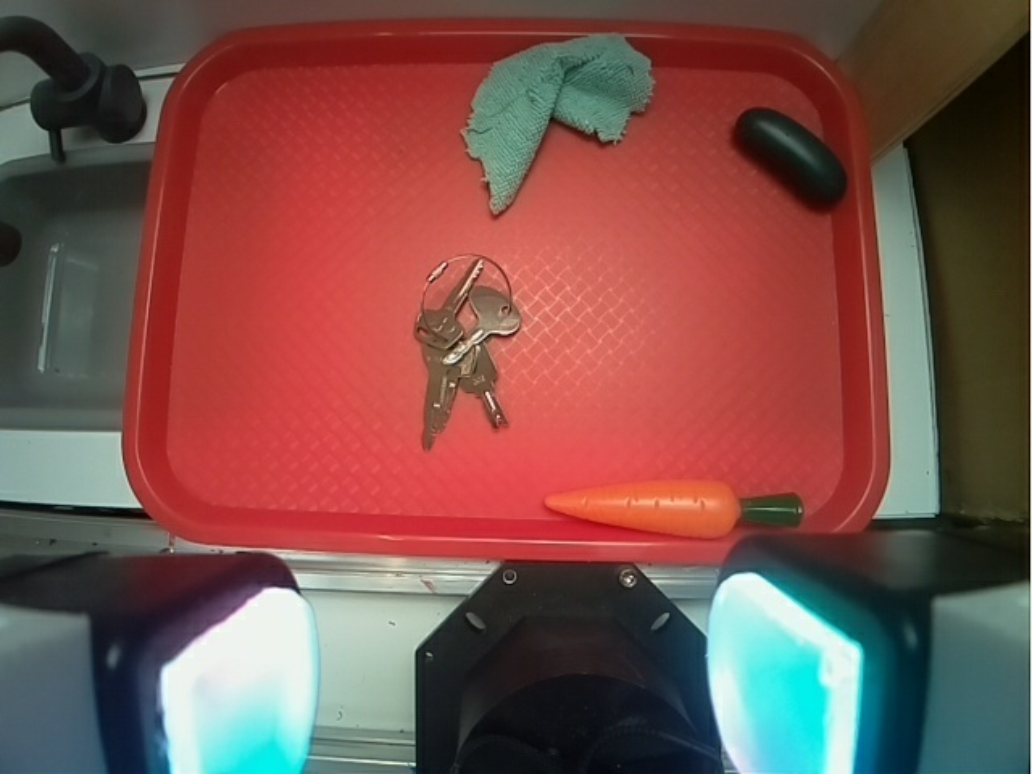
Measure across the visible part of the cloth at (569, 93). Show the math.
Actual size ≈ 11.2 cm
Edge pixels: (469, 155), (638, 52)
Size in the image = √((638 − 469)² + (155 − 52)²) = 198 px
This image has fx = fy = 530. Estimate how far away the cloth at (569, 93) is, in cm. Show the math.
Depth = focal length × actual size / size in the image = 530 × 11.2 / 198 = 30.0 cm
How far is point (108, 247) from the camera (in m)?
0.320
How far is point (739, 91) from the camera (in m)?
0.300
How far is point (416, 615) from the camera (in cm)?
28.6
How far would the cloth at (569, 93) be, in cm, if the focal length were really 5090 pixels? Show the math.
Depth = focal length × actual size / size in the image = 5090 × 11.2 / 198 = 287.9 cm
